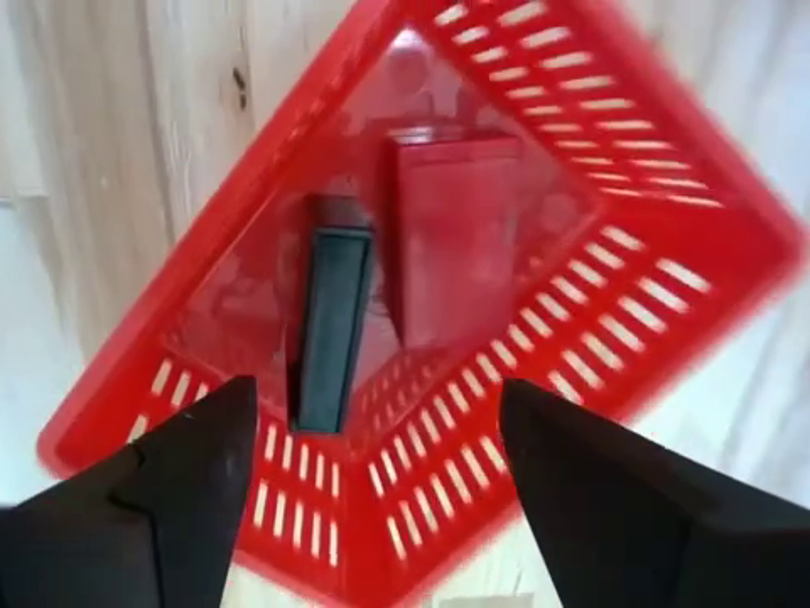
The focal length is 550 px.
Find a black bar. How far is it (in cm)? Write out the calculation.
Location: (331, 330)
Endpoints: (303, 325), (359, 333)
Span in the image = √((359 - 303)² + (333 - 325)²) = 57 px
Actual span ≈ 1.5 cm
Distance = focal length × actual span / span in the image = 550 × 1.5 / 57 = 14.5 cm
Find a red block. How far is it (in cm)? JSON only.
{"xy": [453, 237], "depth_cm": 15.6}
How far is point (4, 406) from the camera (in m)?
0.185
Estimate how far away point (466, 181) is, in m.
0.150
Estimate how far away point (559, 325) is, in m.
0.161
